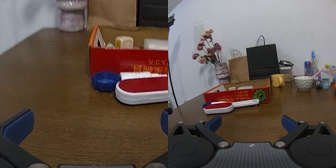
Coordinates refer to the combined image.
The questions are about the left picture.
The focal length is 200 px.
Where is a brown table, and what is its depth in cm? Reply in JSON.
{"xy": [45, 97], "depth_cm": 35.1}
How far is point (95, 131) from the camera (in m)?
0.271
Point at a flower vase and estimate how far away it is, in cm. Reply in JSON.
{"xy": [71, 3], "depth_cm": 77.7}
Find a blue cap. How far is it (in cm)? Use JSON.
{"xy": [104, 81], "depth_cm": 36.7}
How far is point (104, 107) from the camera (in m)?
0.327
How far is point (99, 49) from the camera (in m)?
0.390
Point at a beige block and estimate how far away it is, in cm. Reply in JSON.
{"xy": [123, 41], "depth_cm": 56.6}
